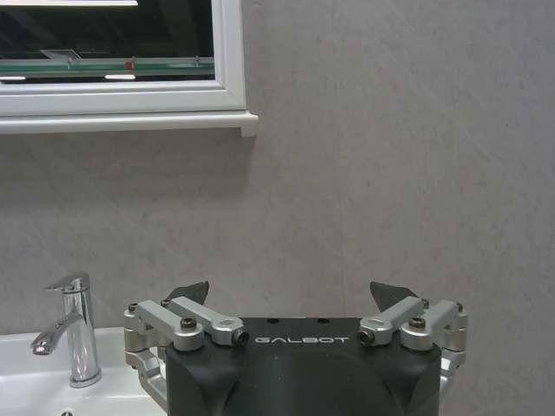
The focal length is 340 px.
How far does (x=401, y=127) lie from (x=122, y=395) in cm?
70.3

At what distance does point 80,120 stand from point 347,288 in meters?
0.568

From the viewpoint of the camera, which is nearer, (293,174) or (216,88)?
(216,88)

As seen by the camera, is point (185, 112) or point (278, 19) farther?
point (278, 19)

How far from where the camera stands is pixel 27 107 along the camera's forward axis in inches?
20.62

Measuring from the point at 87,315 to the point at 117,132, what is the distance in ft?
1.100

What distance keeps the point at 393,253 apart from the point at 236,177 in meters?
0.352

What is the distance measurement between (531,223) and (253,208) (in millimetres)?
590

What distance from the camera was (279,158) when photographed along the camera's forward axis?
26.49 inches

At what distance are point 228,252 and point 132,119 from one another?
0.296m

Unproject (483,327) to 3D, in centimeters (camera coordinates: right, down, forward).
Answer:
(43.7, 25.5, 72.1)

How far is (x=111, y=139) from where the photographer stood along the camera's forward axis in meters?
0.644

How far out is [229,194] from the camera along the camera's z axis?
666 mm

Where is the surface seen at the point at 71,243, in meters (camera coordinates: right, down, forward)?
(-0.394, 0.069, 0.643)

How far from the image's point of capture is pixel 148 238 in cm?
65.5

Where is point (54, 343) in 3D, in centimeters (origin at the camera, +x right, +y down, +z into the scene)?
(-31.9, 19.4, 47.8)

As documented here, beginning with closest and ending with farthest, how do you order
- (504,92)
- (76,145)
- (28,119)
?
(28,119) < (76,145) < (504,92)

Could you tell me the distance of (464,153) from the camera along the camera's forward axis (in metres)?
0.707

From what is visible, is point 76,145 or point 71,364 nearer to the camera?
point 71,364

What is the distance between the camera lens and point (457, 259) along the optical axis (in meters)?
0.712

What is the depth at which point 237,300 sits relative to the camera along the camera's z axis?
673mm

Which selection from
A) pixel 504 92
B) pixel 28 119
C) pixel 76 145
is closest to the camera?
pixel 28 119

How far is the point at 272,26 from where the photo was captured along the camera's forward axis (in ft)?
2.181
